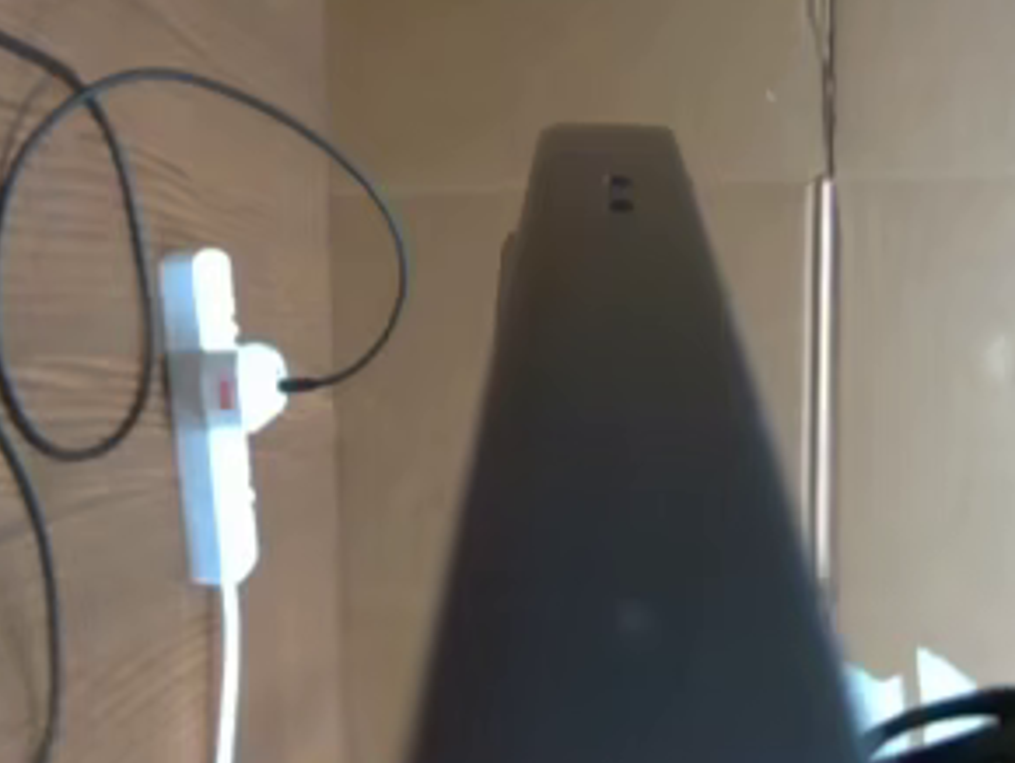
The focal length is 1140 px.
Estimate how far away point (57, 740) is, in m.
0.556
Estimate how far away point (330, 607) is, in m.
1.042
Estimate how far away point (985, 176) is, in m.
0.981
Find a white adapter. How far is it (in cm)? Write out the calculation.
Location: (225, 372)
Endpoints: (214, 248), (246, 575)
Size in the image = √((246 − 214)² + (575 − 248)²) = 329 px
Actual size ≈ 21.1 cm
Depth = focal length × actual size / size in the image = 1140 × 21.1 / 329 = 73.1 cm
